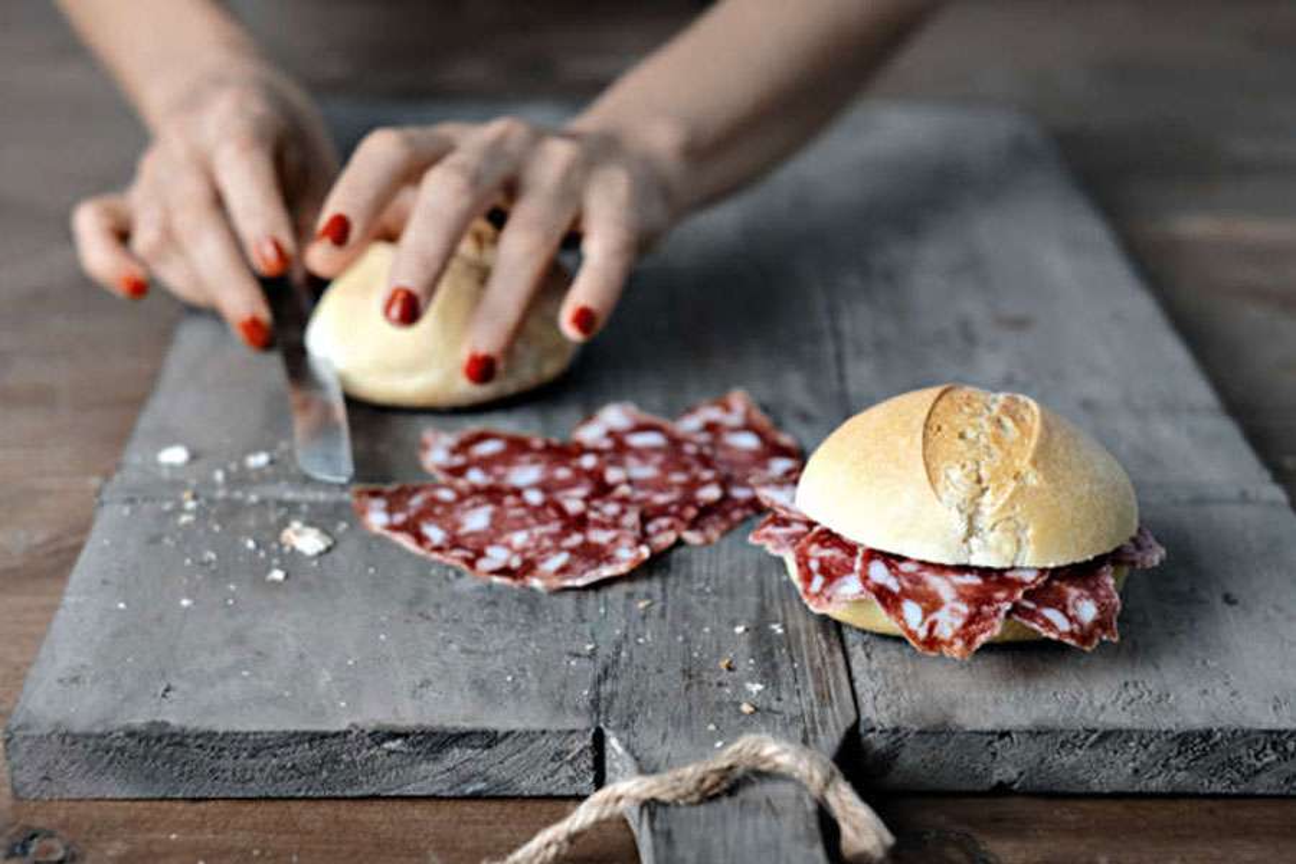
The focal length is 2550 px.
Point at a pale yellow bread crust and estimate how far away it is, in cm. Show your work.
Position in the image: (969, 483)
Edges: (808, 465), (1136, 503)
Span in the image = √((1136 − 808)² + (503 − 465)²) = 330 px
True span ≈ 8.8 cm
Distance = focal length × true span / span in the image = 2550 × 8.8 / 330 = 68.0 cm
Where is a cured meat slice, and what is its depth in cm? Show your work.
Position in the image: (509, 532)
Edges: (356, 509), (647, 552)
Span in the image = √((647 − 356)² + (552 − 509)²) = 294 px
True span ≈ 8.4 cm
Distance = focal length × true span / span in the image = 2550 × 8.4 / 294 = 72.9 cm
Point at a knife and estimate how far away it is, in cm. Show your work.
Position in the image: (308, 382)
Edges: (285, 275), (331, 480)
Span in the image = √((331 − 285)² + (480 − 275)²) = 210 px
True span ≈ 6.5 cm
Distance = focal length × true span / span in the image = 2550 × 6.5 / 210 = 78.9 cm
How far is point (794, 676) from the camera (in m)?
0.671
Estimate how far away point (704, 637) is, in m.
0.687
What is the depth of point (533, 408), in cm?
80.8
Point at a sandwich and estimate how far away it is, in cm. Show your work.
Position in the image: (962, 523)
Edges: (763, 500), (1155, 540)
Span in the image = √((1155 − 763)² + (540 − 500)²) = 394 px
True span ≈ 10.4 cm
Distance = focal length × true span / span in the image = 2550 × 10.4 / 394 = 67.3 cm
